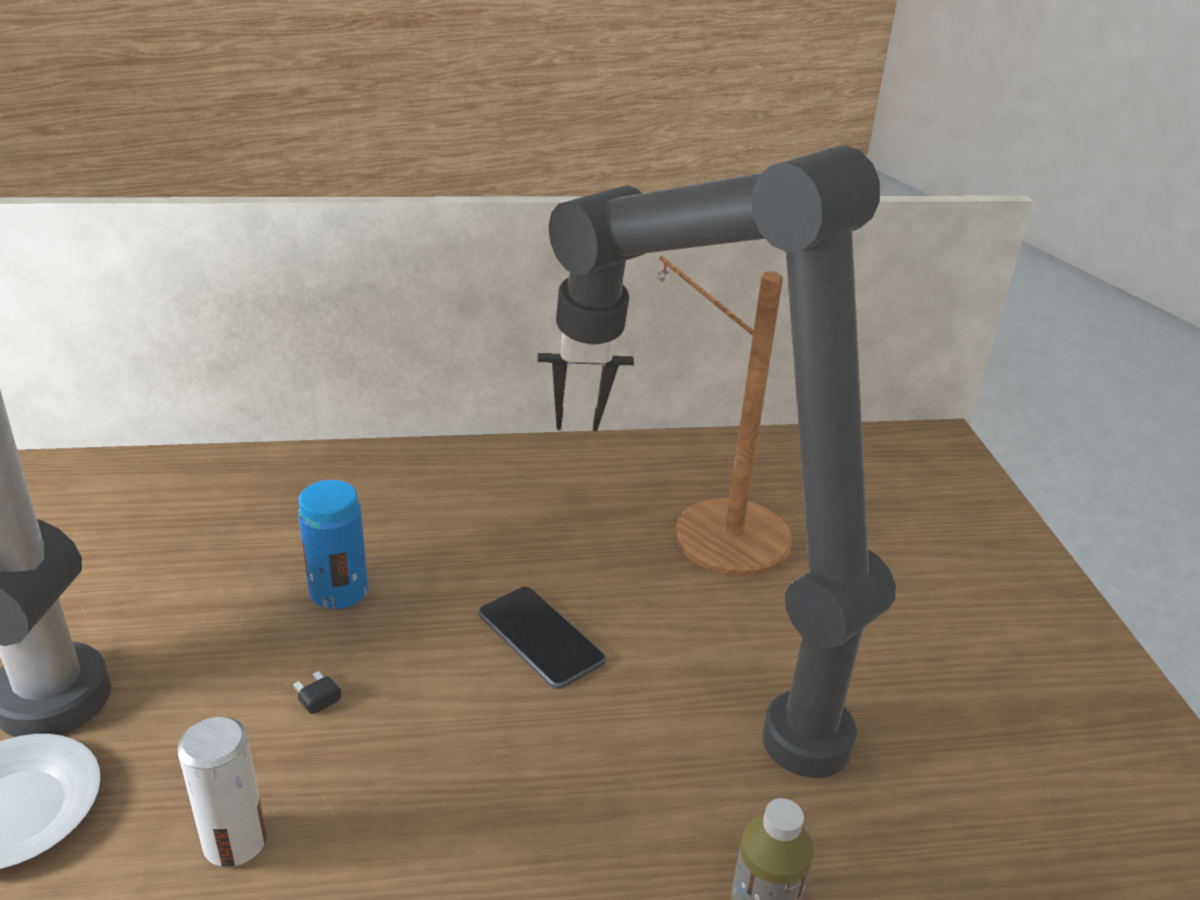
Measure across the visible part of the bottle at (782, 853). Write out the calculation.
Physical span: about 5.6 cm
Edges: (740, 845), (811, 859)
Span in pixels = sqrt((811 - 740)^2 + (859 - 845)^2) = 72 px
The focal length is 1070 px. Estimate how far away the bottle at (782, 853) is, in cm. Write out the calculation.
Depth = focal length * physical span / span in pixels = 1070 * 5.6 / 72 = 83.2 cm
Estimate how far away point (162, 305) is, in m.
1.32
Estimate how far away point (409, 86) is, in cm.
379.3
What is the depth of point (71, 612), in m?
1.15
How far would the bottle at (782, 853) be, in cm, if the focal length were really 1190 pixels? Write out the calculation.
Depth = focal length * physical span / span in pixels = 1190 * 5.6 / 72 = 92.6 cm
